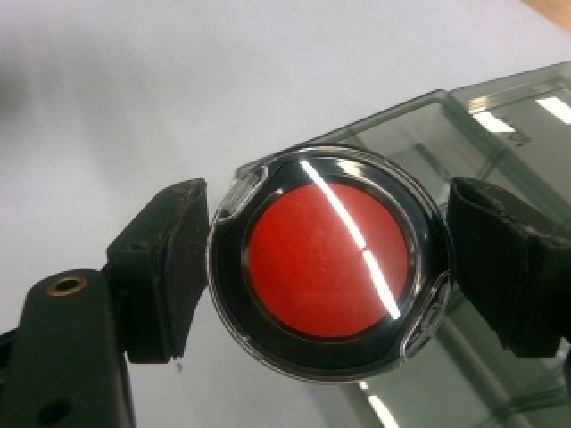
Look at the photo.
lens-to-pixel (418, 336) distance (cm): 8.0
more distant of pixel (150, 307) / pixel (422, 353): pixel (422, 353)
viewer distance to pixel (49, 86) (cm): 27.8
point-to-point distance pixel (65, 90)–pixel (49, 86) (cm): 1.3
